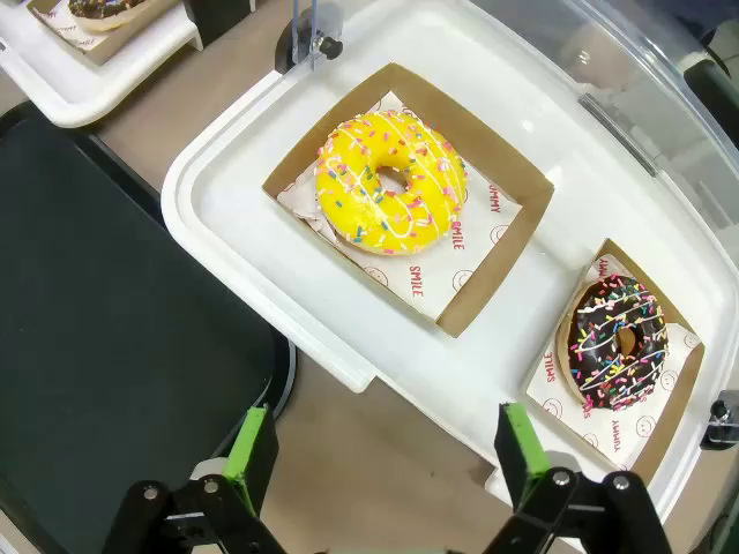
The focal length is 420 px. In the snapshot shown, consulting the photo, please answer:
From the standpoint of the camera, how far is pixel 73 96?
0.27 m

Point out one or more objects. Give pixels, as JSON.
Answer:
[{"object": "yellow donut", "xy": [390, 181]}]

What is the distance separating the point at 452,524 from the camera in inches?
8.82

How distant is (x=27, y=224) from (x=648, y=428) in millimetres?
489

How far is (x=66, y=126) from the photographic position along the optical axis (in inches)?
10.03

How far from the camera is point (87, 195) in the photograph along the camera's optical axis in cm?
26.6

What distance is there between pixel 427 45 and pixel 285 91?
0.11m

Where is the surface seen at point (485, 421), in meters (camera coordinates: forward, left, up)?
(0.227, -0.070, -0.076)

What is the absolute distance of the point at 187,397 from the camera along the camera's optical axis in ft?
0.79

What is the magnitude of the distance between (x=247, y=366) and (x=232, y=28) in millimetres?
262

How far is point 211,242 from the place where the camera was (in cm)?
22.0

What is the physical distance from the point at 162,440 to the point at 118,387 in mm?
47

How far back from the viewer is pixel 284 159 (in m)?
0.23

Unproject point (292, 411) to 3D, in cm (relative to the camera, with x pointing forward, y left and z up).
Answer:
(23.6, 4.1, -7.1)

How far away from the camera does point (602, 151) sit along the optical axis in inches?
10.19
